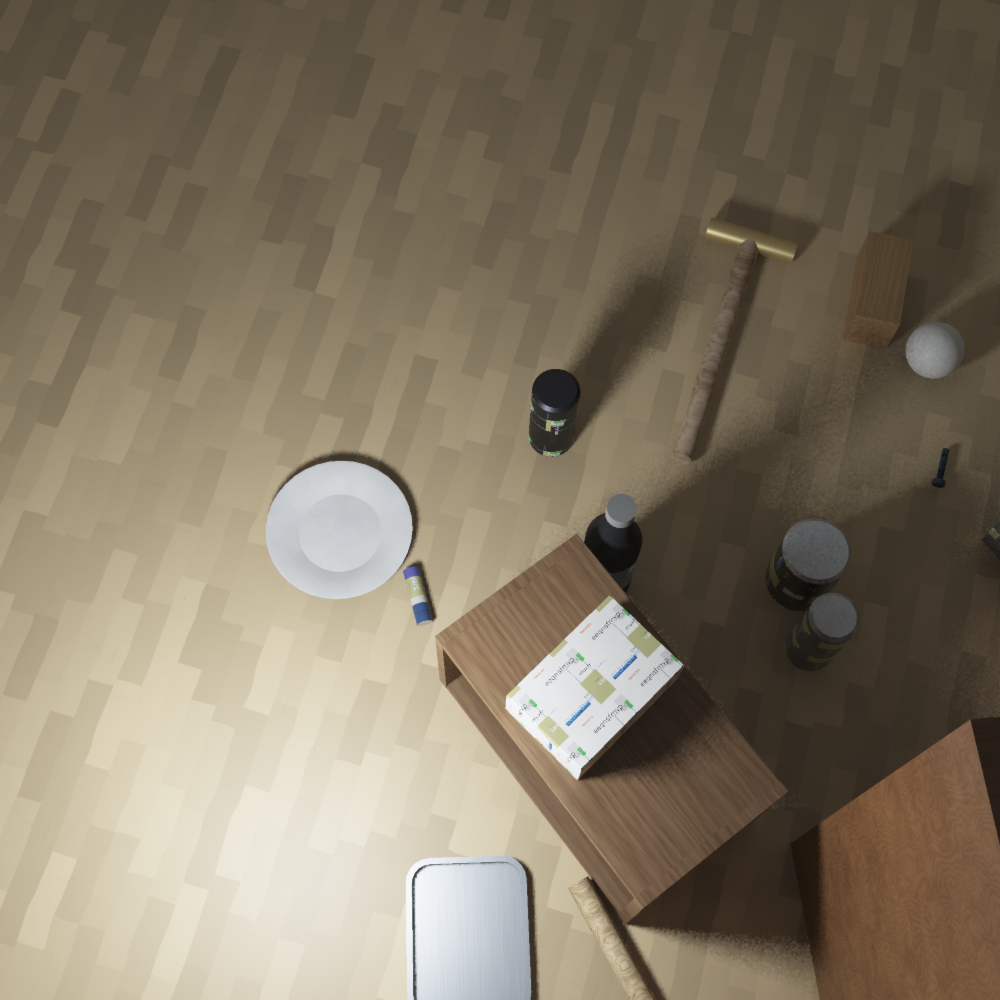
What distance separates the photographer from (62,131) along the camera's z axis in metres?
1.88

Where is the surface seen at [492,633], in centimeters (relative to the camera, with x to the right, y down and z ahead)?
(-0.7, 13.2, 146.6)

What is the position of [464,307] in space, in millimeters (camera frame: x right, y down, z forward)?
(-43, -234, 1798)

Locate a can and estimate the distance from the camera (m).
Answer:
(822, 632), 1.521 m

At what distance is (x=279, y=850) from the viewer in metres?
1.57

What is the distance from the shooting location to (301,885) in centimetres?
155.6

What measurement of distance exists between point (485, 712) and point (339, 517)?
283 millimetres

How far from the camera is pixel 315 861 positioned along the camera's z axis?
156.5 cm

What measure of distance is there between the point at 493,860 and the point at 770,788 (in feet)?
1.04

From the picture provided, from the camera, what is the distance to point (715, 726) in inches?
56.52

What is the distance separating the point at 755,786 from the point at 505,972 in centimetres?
33.8

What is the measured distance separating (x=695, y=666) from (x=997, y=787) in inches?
26.46

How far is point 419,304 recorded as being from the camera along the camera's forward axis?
1.80 meters

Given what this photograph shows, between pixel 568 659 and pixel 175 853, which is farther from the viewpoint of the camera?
pixel 175 853

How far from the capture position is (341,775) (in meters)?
1.60

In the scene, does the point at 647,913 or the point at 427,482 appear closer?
the point at 647,913

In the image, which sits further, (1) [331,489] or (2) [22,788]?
(1) [331,489]

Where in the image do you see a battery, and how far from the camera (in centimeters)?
(417, 596), 165.0 centimeters

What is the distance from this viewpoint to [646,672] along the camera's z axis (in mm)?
1395
